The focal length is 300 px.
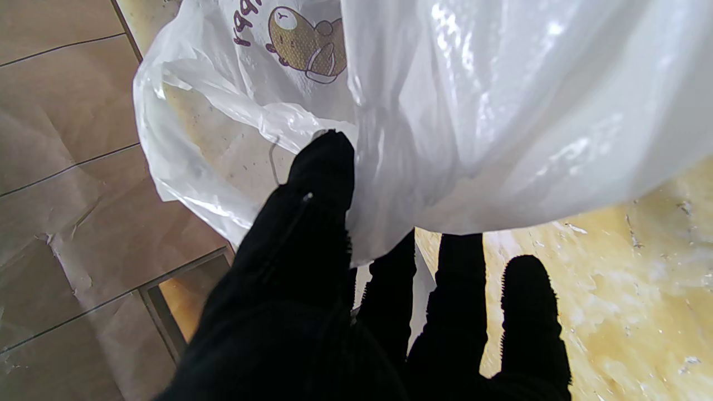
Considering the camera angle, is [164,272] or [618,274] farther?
[164,272]

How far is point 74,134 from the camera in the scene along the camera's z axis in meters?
0.506

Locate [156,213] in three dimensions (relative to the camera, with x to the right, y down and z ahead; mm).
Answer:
(-330, 14, 508)

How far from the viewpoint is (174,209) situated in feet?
1.688

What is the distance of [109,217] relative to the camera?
49.3 centimetres

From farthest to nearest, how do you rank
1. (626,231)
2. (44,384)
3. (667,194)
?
(44,384) > (626,231) > (667,194)

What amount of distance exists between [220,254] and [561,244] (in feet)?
1.601

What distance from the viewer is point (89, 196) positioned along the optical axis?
1.615 feet

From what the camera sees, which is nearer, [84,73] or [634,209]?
[634,209]

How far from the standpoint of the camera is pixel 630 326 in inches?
7.97

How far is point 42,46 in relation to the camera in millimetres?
523

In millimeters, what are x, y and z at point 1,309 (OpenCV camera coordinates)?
(-522, 154, 438)

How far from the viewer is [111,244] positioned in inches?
19.16

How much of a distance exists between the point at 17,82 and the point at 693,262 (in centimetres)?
85.7

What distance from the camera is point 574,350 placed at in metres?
0.269

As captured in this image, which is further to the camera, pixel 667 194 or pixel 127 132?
pixel 127 132

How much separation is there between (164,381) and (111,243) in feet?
0.770

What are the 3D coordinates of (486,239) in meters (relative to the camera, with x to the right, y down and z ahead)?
(0.144, 0.037, 0.329)

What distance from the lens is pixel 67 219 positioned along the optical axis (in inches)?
18.91

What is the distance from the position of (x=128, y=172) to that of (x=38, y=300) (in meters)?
0.230

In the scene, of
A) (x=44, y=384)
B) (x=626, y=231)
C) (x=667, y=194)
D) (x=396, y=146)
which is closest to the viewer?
(x=396, y=146)

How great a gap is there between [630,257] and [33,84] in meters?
0.823

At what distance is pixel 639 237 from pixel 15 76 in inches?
33.35
